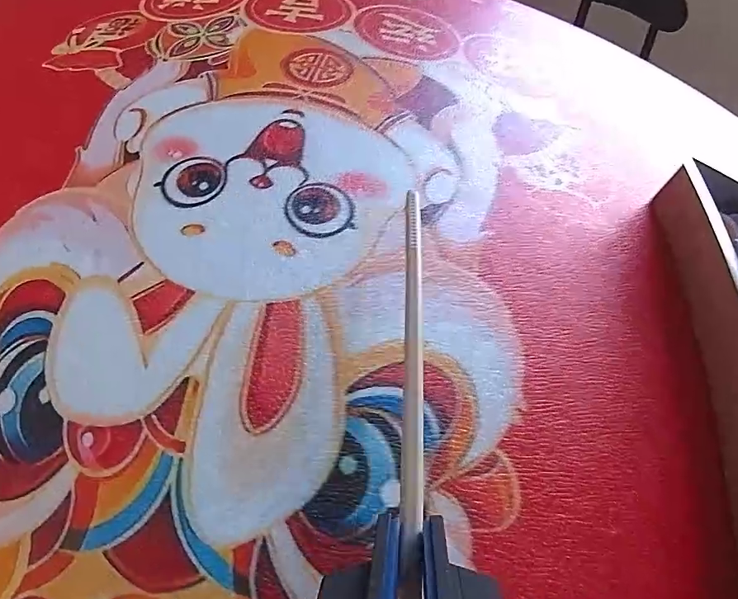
The surface at (598, 400) nearer to the lens than the surface at (447, 186)?
=> Yes.
I want to know how far the surface at (499, 63) is from the camera.
=> 30.6 centimetres.
how far away is the surface at (605, 308) from the camera in this shot
=> 20.6 centimetres.
Between the surface at (250, 519) and the surface at (578, 485), which is nearer the lens?
=> The surface at (250, 519).
Let me know the depth of the surface at (380, 311).
=> 18.0 centimetres.
how far is the surface at (605, 308) from the surface at (380, 311) in real life
=> 10.2 centimetres.
